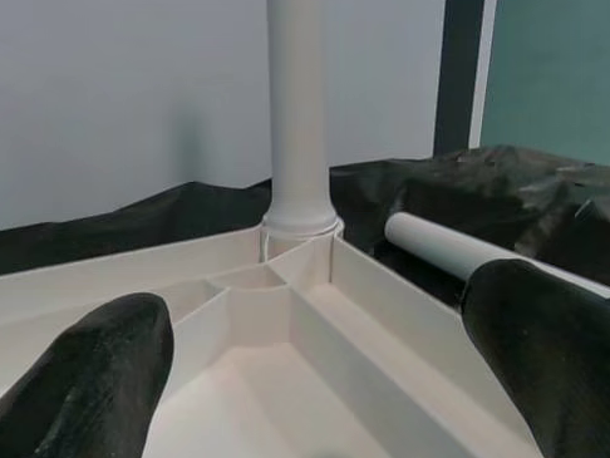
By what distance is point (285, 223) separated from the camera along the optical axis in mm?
347

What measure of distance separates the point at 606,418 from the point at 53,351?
75mm

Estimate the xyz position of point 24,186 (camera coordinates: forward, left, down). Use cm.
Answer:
(49.9, 28.3, -4.3)

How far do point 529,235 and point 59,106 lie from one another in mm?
445

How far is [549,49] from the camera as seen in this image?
83.9 cm

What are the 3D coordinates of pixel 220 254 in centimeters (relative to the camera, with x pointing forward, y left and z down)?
(31.6, 5.3, 1.6)

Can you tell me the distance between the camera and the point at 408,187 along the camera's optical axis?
19.66 inches

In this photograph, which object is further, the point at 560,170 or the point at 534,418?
the point at 560,170

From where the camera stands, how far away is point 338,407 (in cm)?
20.9

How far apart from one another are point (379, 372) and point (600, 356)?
0.139m

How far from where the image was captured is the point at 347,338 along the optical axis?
22.7 centimetres

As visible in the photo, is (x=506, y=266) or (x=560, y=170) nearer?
(x=506, y=266)

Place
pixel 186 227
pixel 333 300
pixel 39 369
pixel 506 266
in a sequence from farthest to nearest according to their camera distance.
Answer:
pixel 186 227
pixel 333 300
pixel 506 266
pixel 39 369

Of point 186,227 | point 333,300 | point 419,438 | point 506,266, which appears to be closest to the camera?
point 506,266

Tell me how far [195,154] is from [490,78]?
496mm

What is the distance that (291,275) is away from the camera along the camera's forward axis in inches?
12.20

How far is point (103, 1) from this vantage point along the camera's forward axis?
496mm

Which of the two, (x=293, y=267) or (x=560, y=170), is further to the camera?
(x=560, y=170)

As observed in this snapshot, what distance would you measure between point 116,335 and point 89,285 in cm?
21.4

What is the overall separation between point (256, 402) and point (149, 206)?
312 millimetres

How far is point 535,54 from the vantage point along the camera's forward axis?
832mm

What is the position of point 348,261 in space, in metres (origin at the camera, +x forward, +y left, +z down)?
(0.316, -0.026, 0.020)

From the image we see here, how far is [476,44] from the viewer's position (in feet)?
2.554
